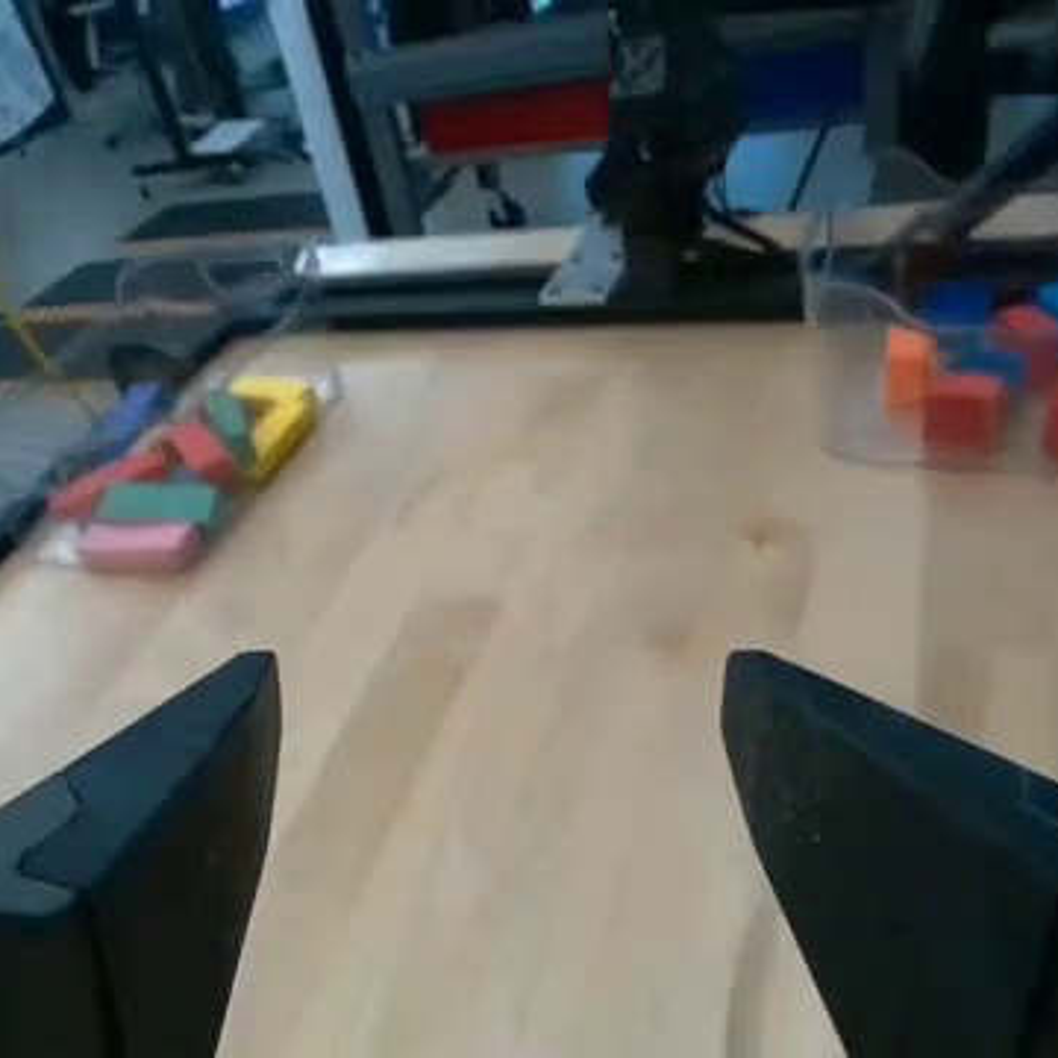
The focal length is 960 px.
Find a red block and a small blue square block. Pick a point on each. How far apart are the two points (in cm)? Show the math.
Red block: pixel (962, 427), depth ≈ 46.3 cm
Small blue square block: pixel (988, 362), depth ≈ 44.0 cm
Difference in the image plane ≈ 2.7 cm
Depth difference = 46.3 − 44.0 = 2.3 cm
Straight-line distance = √(difference in the image plane² + depth difference²) = √(2.7² + 2.3²) = 3.5 cm
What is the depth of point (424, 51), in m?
2.505
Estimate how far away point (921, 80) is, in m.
0.826
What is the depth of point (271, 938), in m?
0.367
